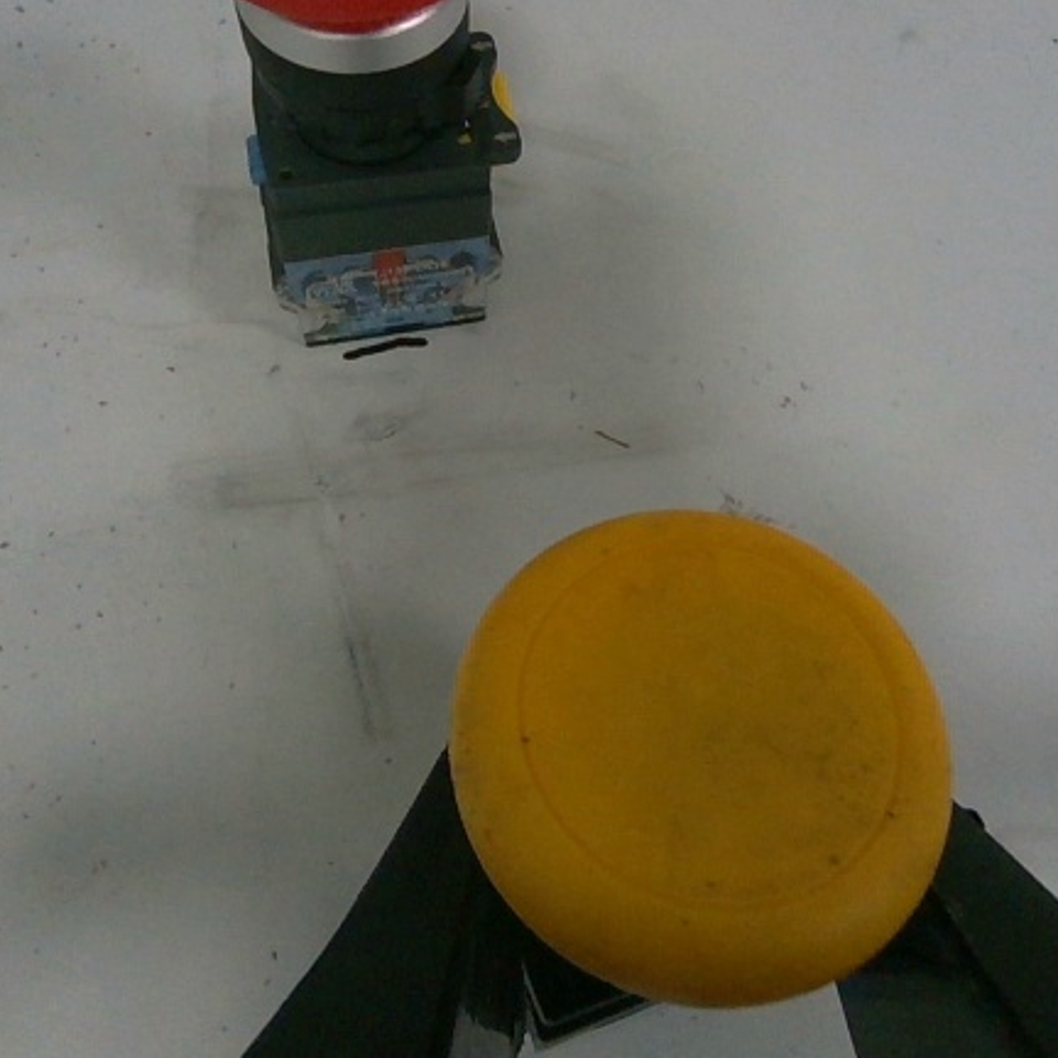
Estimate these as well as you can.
Measure the width of the yellow button at [699, 738] from the image. Measure in mm. 36
In this picture, how far from the camera is the yellow button at [699, 738] in mm? 68
